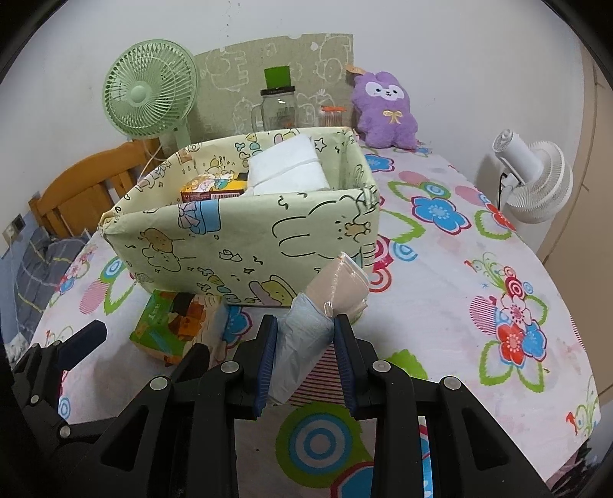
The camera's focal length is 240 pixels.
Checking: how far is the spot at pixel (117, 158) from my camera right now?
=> 50.7 cm
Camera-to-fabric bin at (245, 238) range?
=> 12.6 cm
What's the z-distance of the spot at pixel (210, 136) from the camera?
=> 54.6 cm
